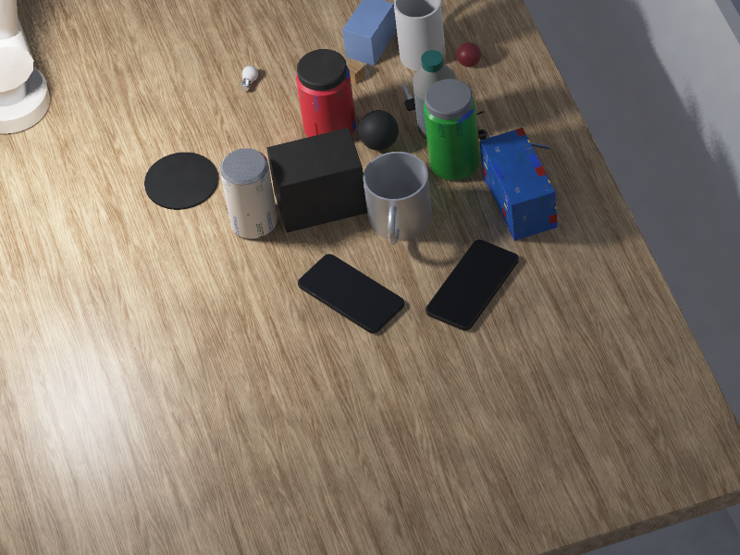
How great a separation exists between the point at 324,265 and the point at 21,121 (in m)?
0.521

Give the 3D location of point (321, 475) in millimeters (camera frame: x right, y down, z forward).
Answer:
(-63, 256, 3882)

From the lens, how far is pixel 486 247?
13.417 feet

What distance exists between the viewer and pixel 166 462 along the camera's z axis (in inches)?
154.20

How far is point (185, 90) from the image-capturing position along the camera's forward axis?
170.61 inches

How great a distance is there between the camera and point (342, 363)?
3.995 meters

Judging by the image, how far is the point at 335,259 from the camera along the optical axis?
4099 mm

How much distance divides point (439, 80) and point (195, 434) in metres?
0.598

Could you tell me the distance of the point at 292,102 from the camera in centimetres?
430.1

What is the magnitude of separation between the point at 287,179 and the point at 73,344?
0.364m

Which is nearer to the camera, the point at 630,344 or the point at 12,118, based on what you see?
the point at 630,344

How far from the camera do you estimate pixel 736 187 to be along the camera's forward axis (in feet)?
13.888

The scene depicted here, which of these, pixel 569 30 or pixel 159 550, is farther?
pixel 569 30

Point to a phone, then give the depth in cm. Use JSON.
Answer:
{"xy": [472, 285], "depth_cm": 405.0}

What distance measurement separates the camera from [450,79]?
4.110 metres

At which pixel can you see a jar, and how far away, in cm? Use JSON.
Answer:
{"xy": [325, 92], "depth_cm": 415.5}

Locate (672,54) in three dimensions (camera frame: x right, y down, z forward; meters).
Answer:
(0.438, -0.324, 4.363)

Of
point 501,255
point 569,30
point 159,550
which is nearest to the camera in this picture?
point 159,550

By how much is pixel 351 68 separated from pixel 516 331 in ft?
1.725
